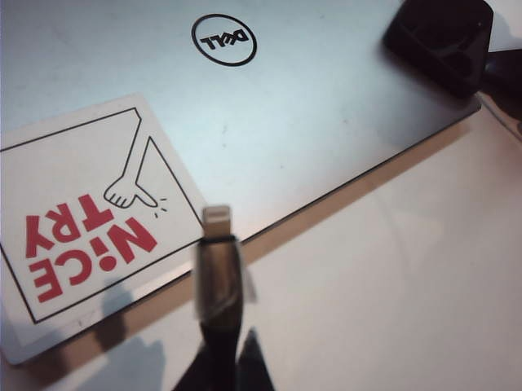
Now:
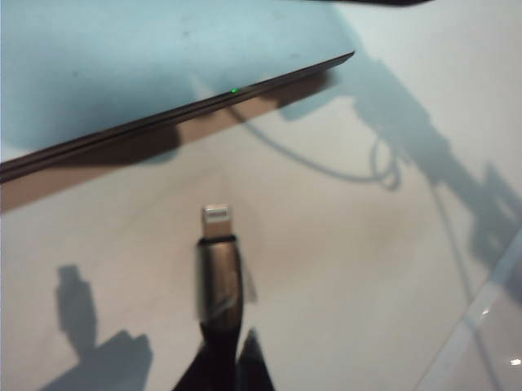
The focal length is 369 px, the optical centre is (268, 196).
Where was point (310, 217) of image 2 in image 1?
[460, 257]
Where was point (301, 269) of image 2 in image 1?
[458, 303]
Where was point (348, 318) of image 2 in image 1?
[506, 348]
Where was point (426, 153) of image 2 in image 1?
out of view
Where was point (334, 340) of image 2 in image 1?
[495, 368]
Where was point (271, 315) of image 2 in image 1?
[437, 344]
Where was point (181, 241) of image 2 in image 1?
[359, 281]
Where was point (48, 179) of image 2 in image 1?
[268, 238]
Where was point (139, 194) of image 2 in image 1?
[325, 244]
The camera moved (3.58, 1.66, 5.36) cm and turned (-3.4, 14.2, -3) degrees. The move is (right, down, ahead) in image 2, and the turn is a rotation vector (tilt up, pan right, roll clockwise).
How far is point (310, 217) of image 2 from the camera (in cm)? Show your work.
Match in image 1: (460, 257)
Lens distortion: small
Corrected for the turn = (460, 257) rotated by (3.4, -14.2, 3) degrees = (352, 237)
Disparity in x = 352 - 310 = 42 px
Pixels from centre = 352 - 268 = 84 px
Depth = (focal length · move right - pixels from centre · move ahead) / disparity = (369 · 3.58 - 84 · 5.36) / 42 = (1321.02 - 450.24) / 42 = 870.78 / 42 = 20.7 cm
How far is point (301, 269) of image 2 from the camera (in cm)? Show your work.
Match in image 1: (458, 303)
Lens distortion: small
Corrected for the turn = (458, 303) rotated by (3.4, -14.2, 3) degrees = (347, 278)
Disparity in x = 347 - 301 = 46 px
Pixels from centre = 347 - 268 = 79 px
Depth = (focal length · move right - pixels from centre · move ahead) / disparity = (369 · 3.58 - 79 · 5.36) / 46 = (1321.02 - 423.44) / 46 = 897.58 / 46 = 19.5 cm
